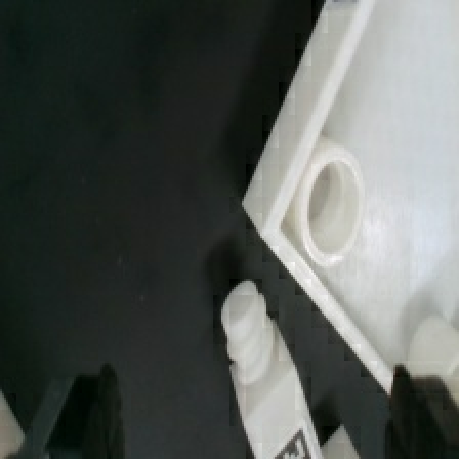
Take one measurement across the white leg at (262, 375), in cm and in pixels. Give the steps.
Actual span ≈ 3.1 cm
Edges: (234, 384), (293, 366)
Span in pixels = √((293 − 234)² + (384 − 366)²) = 62 px
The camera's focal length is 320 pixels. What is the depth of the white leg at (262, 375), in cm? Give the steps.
Depth = focal length × actual span ÷ span in pixels = 320 × 3.1 ÷ 62 = 16.0 cm
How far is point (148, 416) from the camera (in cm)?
17.7
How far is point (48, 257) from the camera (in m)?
0.151
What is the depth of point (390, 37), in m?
0.174
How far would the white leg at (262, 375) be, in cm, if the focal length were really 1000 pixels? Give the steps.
Depth = focal length × actual span ÷ span in pixels = 1000 × 3.1 ÷ 62 = 50.0 cm
